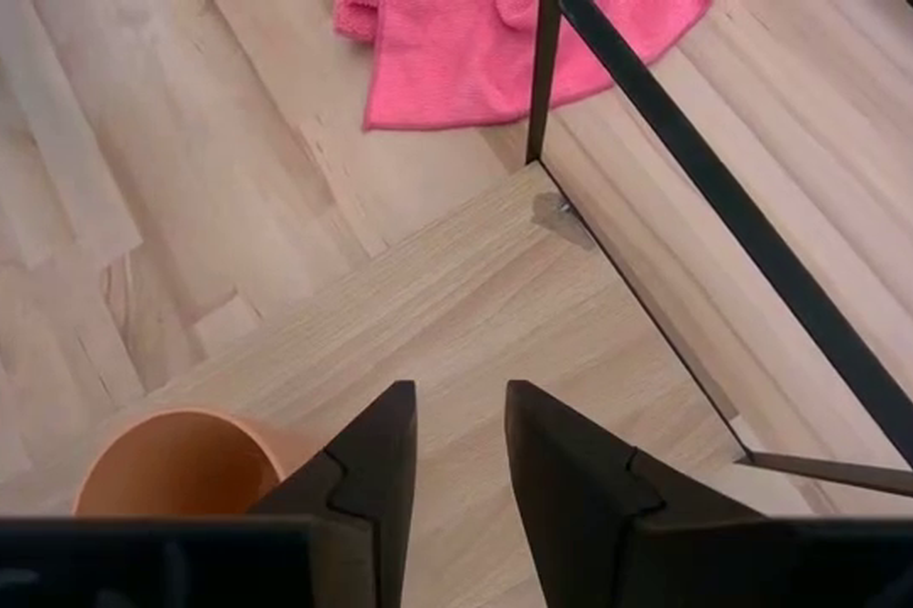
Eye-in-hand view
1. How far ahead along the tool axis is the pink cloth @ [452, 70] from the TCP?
13.0in
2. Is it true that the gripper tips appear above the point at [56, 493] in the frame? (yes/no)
yes
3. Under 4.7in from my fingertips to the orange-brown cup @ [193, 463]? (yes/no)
no
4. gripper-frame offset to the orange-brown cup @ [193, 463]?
4.4in to the left, then 3.8in down, then 4.3in forward
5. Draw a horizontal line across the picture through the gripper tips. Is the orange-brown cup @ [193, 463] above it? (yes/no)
no
